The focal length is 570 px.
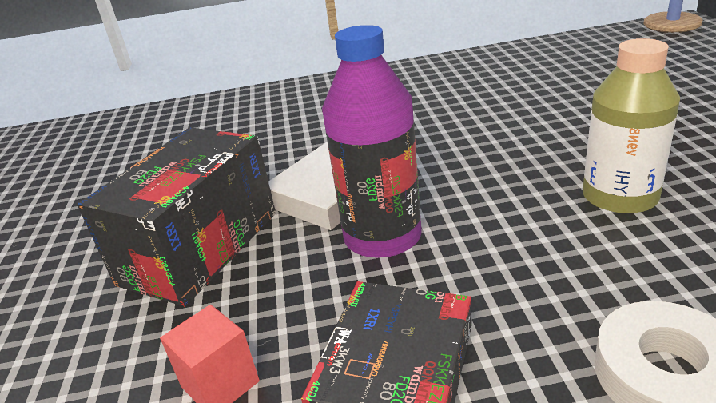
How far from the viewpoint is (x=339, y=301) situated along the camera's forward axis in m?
0.384

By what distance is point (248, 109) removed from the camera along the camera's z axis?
0.677 m

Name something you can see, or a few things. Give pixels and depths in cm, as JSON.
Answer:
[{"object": "bottle", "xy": [371, 148], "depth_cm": 36.7}, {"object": "box", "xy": [180, 213], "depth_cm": 37.8}, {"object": "block", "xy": [211, 357], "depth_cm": 30.1}]

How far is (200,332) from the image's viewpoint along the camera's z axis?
31.3cm

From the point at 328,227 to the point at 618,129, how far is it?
221mm

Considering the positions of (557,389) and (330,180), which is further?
(330,180)

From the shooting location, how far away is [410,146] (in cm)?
38.3

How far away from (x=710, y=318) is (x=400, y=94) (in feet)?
0.712

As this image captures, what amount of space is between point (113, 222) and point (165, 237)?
0.040 metres

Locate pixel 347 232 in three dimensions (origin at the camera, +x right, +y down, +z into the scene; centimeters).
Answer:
(-0.8, 2.3, 42.0)

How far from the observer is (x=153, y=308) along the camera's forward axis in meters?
0.400

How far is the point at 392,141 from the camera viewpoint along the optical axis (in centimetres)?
36.9

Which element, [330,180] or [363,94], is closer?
[363,94]

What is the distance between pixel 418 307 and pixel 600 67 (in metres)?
0.457

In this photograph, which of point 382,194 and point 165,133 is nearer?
point 382,194

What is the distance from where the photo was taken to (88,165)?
0.602 meters

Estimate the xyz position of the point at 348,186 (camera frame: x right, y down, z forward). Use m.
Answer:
(-0.007, -0.010, 0.391)

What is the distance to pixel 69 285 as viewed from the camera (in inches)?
17.07
